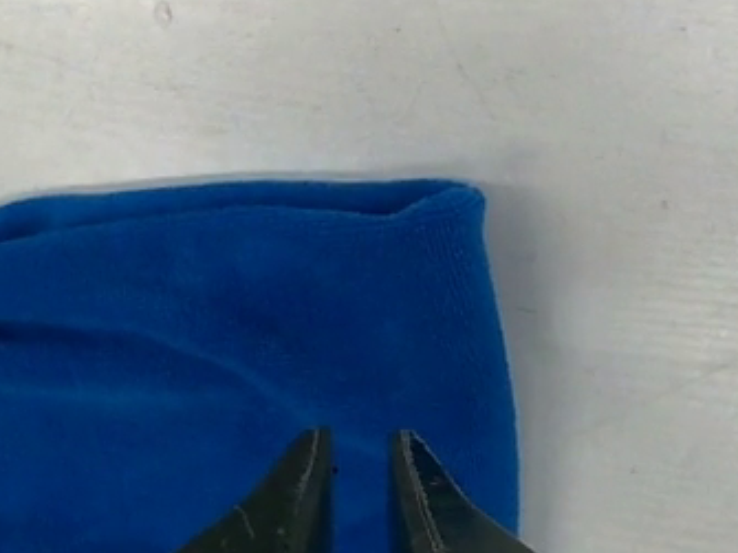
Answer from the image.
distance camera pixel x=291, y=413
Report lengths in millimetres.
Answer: The camera is 216 millimetres from pixel x=291, y=413.
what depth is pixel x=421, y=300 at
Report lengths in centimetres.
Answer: Maybe 20.2 centimetres.
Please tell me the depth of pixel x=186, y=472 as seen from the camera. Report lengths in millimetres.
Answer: Its depth is about 231 millimetres.
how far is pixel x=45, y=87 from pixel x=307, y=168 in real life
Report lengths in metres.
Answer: Around 0.069 metres.
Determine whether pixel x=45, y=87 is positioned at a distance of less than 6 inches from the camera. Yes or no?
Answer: no
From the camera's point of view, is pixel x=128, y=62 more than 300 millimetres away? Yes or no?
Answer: no
